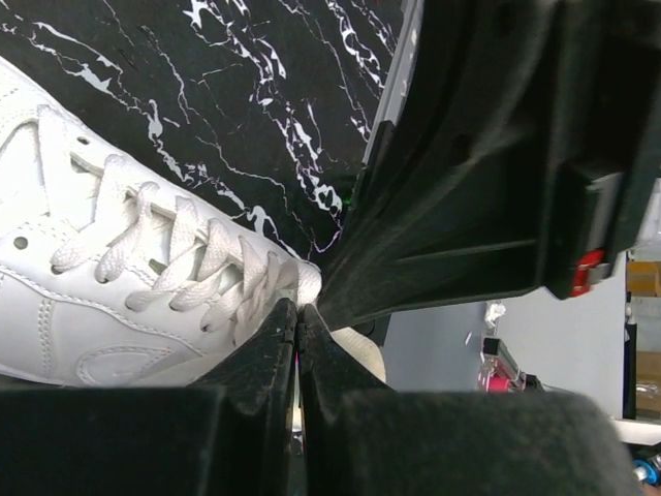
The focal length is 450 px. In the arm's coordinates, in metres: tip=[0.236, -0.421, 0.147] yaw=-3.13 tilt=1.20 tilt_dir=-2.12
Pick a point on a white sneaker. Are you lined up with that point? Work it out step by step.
White sneaker: pixel (64, 274)
Going straight down, the gripper lands at: (238, 301)
Error right in the picture ≈ -0.049 m
Error up in the picture ≈ 0.011 m
Picture right, in the arm's axes = (cos(yaw), sin(yaw)) = (cos(-3.13), sin(-3.13)) = (-1.000, -0.012)
Picture up, in the arm's axes = (-sin(yaw), cos(yaw)) = (0.012, -1.000)
Move = error right × picture right + error up × picture up = -0.049 × (-1.000, -0.012) + 0.011 × (0.012, -1.000) = (0.049, -0.010) m
New position = tip + move = (0.236, -0.421) + (0.049, -0.010) = (0.285, -0.431) m
Distance to move = √(0.049² + (-0.010)²) = 0.050 m
Lined up (within 0.02 m)? 0.050 ≥ 0.02, so no
